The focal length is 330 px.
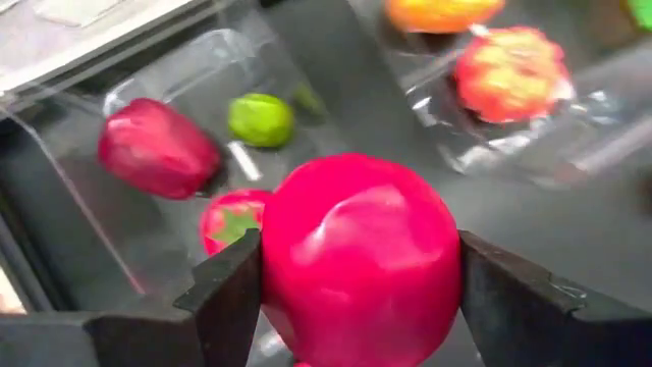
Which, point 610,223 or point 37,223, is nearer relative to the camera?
point 37,223

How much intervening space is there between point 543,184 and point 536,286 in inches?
12.09

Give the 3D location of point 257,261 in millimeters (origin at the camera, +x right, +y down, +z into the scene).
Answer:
(-19, 20, 90)

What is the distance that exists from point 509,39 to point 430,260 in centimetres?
25.2

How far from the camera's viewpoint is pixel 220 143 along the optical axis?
0.995 ft

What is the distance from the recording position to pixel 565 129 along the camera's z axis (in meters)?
0.325

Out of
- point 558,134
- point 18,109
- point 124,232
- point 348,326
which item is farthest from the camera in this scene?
point 558,134

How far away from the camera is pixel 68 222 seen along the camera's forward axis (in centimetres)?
29.8

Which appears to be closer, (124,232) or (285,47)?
(124,232)

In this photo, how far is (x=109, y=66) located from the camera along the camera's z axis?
0.285m

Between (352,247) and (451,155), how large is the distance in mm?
263

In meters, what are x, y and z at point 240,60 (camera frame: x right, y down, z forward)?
(-0.082, -0.117, 0.306)

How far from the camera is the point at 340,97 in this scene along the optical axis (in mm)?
312

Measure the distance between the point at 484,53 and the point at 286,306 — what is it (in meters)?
0.262

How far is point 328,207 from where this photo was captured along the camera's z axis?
0.285 ft

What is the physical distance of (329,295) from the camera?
83 millimetres

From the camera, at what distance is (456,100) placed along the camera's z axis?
31.7 cm

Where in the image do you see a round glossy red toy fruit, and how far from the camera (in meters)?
(359, 258), 0.082 meters
